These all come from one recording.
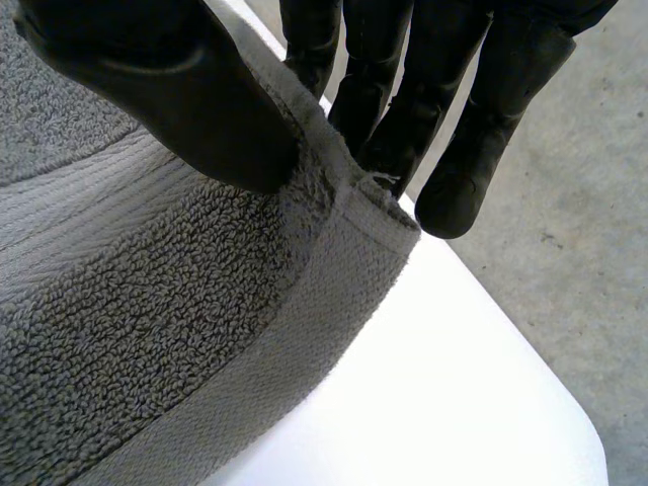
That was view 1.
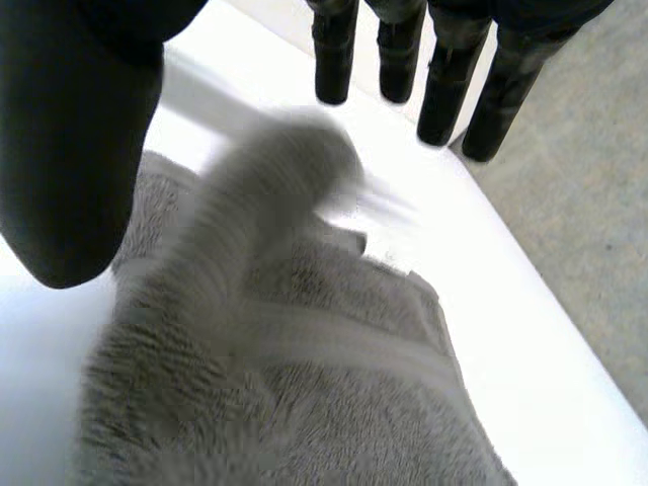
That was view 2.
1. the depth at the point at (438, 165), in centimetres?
69.1 cm.
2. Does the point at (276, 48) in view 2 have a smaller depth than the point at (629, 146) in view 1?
No.
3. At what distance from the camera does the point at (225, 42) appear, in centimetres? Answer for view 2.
52.5 cm.
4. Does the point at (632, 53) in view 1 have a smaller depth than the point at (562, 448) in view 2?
No.
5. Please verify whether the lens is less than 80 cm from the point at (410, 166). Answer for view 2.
Yes.
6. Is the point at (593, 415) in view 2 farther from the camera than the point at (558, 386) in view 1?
No.
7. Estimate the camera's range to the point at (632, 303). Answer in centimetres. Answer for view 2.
52.8 cm.
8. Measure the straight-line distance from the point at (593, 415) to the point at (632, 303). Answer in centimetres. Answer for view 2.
20.0 cm.
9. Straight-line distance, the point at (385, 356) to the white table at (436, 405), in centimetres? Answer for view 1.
6.8 cm.
